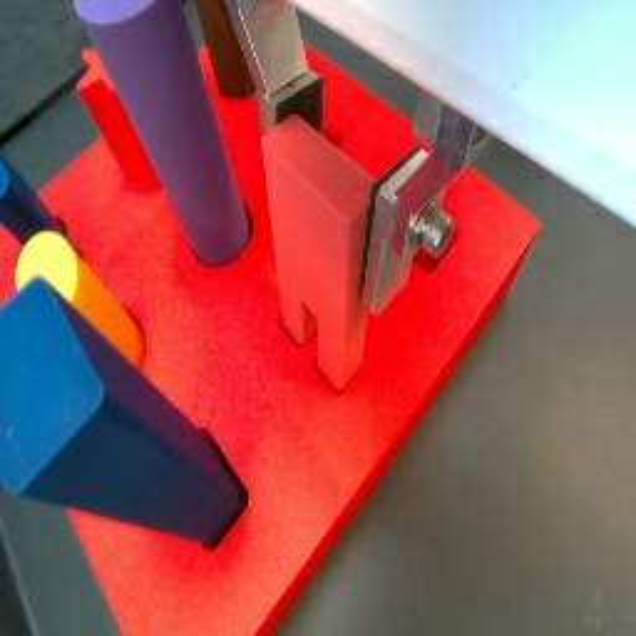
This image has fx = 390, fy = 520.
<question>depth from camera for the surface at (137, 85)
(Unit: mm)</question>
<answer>About 133 millimetres.</answer>
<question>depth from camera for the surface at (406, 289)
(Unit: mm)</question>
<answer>About 185 millimetres.</answer>
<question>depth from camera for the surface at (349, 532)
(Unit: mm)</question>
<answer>About 201 millimetres.</answer>
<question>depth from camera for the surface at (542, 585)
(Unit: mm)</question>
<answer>About 183 millimetres.</answer>
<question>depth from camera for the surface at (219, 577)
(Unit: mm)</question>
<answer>About 155 millimetres.</answer>
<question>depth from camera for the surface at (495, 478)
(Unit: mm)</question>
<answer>About 202 millimetres.</answer>
